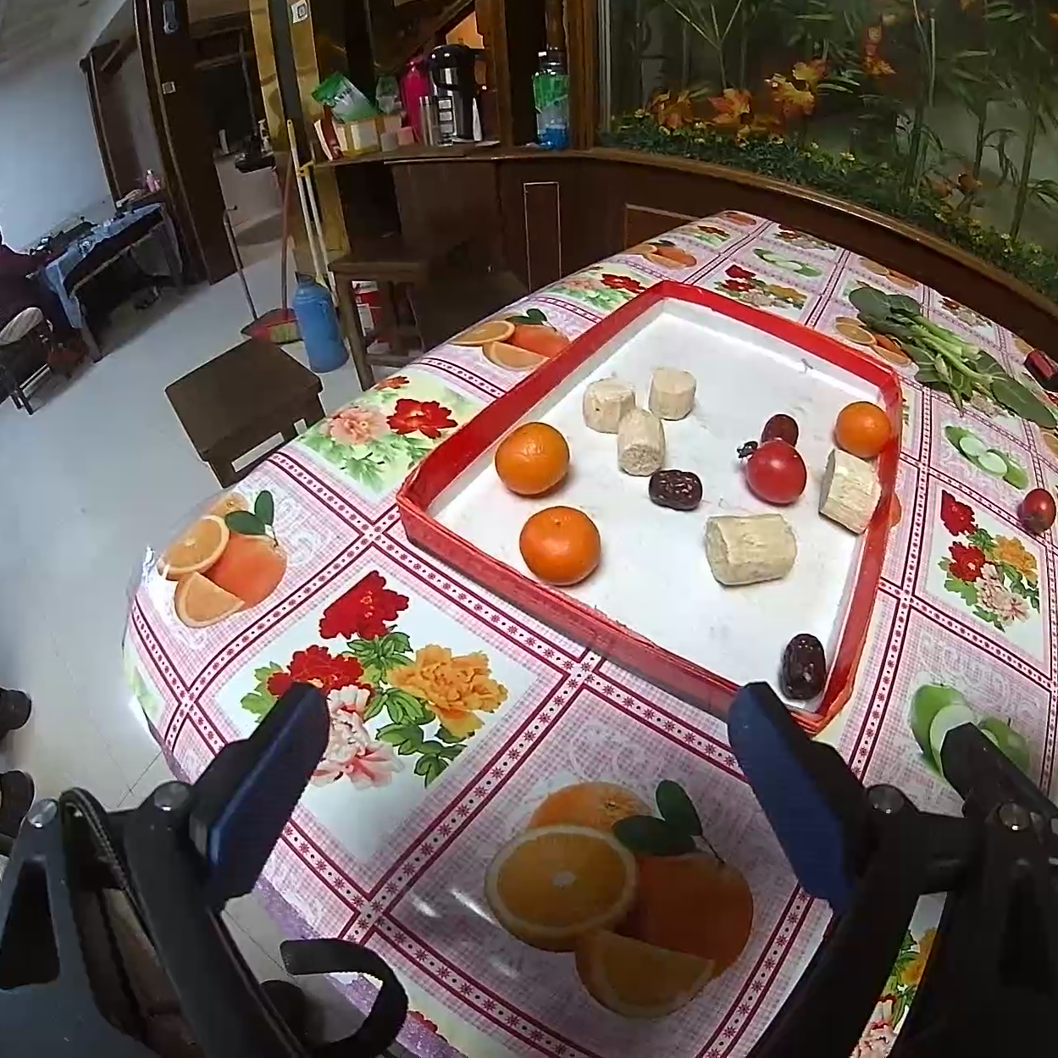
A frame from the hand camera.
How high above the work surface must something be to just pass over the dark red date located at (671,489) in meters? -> 0.022
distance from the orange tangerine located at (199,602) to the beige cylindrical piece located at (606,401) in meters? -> 0.237
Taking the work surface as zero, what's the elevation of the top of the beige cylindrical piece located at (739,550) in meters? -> 0.032
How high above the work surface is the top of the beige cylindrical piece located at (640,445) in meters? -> 0.031
